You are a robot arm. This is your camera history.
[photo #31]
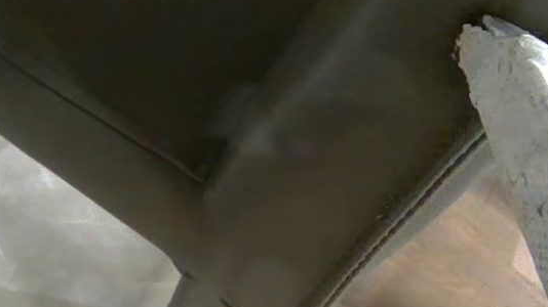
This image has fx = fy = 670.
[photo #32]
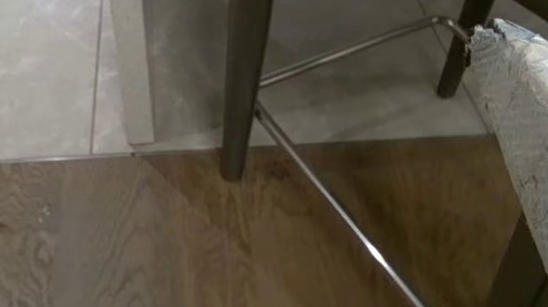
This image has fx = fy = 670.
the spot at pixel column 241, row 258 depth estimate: 34.0 inches
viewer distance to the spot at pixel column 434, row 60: 45.1 inches
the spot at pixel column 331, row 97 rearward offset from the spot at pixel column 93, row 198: 6.6 inches
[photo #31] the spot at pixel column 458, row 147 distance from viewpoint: 6.9 inches
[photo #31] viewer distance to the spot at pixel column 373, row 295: 35.6 inches
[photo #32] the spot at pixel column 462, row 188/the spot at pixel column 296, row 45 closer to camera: The spot at pixel column 462, row 188
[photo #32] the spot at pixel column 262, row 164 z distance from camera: 38.1 inches
